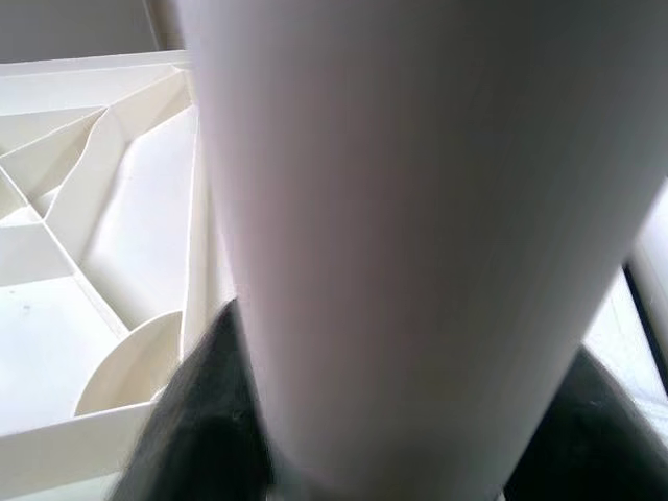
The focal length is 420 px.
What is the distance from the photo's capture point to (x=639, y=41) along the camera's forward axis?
0.04 meters

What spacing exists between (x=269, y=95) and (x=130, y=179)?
0.24 metres

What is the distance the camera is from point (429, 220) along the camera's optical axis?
4.6 centimetres

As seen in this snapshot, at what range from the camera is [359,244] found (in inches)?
1.91

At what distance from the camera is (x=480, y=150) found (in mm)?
43

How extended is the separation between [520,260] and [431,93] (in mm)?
22

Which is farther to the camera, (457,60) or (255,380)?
(255,380)

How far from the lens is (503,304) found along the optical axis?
0.05 meters

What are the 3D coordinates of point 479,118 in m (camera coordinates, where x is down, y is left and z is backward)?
(-0.012, -0.014, -0.042)

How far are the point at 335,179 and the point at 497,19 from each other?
21 mm

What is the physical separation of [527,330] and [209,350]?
1.82 inches

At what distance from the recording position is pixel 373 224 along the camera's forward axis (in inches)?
1.85

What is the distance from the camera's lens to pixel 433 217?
0.151 feet

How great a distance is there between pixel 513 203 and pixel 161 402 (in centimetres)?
5.4

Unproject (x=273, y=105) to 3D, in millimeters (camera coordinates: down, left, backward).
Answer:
(-15, 6, -45)

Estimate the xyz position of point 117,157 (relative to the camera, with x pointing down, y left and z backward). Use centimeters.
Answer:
(-5.6, 14.0, -27.2)

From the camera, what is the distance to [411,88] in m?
0.04

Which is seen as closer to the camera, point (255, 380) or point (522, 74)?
point (522, 74)

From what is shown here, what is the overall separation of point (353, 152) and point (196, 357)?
0.04m

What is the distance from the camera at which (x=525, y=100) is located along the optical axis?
4.1cm

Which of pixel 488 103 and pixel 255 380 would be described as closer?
pixel 488 103
